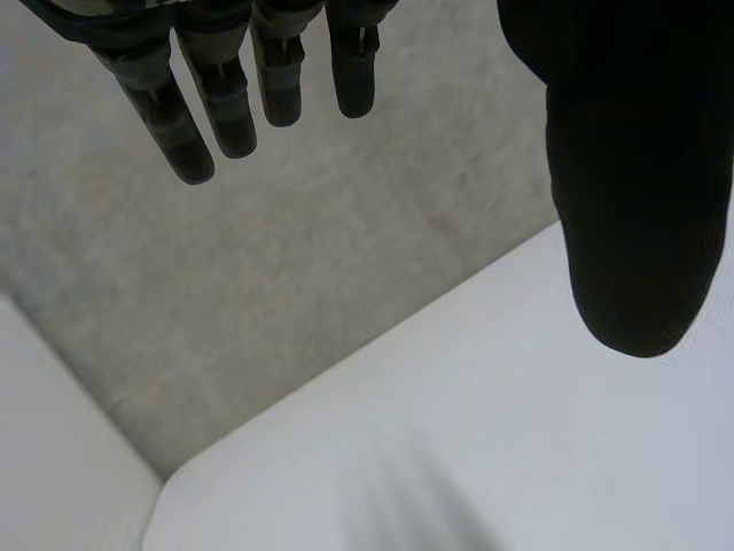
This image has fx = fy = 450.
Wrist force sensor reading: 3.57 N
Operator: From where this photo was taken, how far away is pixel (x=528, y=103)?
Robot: approx. 752 millimeters
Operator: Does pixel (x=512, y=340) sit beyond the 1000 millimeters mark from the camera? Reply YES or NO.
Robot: NO
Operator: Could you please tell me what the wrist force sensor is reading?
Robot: The wrist force sensor is reading 3.57 N.
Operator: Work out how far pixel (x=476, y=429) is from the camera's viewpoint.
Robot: approx. 411 millimeters
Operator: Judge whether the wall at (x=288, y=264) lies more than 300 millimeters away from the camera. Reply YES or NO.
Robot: YES
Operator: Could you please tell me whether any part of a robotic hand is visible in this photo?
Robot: Yes, it is.
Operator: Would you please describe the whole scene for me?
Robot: Dark robotic fingers reach in from the top of the view, with a large dark rounded shape on the right. Beyond them are a mottled grey surface and smooth white surfaces that meet it at a corner. A blurry grey shadow falls on the white area near the bottom.
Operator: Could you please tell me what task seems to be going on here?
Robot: No clear task can be made out, as the robot hand is not holding anything in view.
